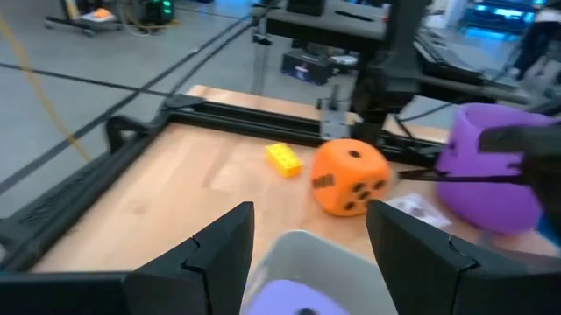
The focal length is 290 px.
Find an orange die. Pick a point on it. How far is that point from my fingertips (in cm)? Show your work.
Where the fingertips would meet: at (309, 210), depth ≈ 11.0 cm
Orange die: at (350, 178), depth ≈ 34.6 cm
Forward = object depth - fingertip depth = 34.6 - 11.0 = 23.6 cm
Right of the fingertips ≈ 7.2 cm
Down from the fingertips ≈ 0.2 cm
Total distance = sqrt(forward^2 + right^2 + down^2) = sqrt(23.6^2 + 7.2^2 + 0.2^2) = 24.7 cm
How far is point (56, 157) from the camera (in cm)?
165.6
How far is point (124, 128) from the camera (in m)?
0.451
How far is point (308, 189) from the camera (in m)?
0.426
